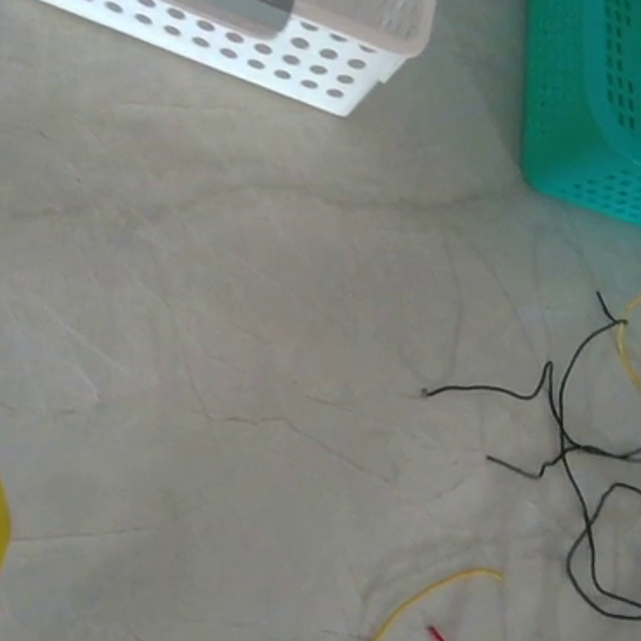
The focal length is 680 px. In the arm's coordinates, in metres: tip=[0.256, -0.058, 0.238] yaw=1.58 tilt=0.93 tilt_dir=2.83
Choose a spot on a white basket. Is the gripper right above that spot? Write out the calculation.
White basket: pixel (313, 14)
Where the gripper would land: (138, 521)
Offset right in the image ≈ 0.040 m
Offset up in the image ≈ 0.202 m
Image right, in the arm's axes = (cos(yaw), sin(yaw)) = (cos(1.58), sin(1.58)) = (-0.009, 1.000)
Image up, in the arm's axes = (-sin(yaw), cos(yaw)) = (-1.000, -0.009)
Move = offset right × image right + offset up × image up = 0.040 × (-0.009, 1.000) + 0.202 × (-1.000, -0.009) = (-0.202, 0.038) m
Target = tip + move = (0.256, -0.058) + (-0.202, 0.038) = (0.054, -0.020) m
Length of the move = √((-0.202)² + 0.038²) = 0.206 m
Lined up (within 0.02 m)? 0.206 ≥ 0.02, so no
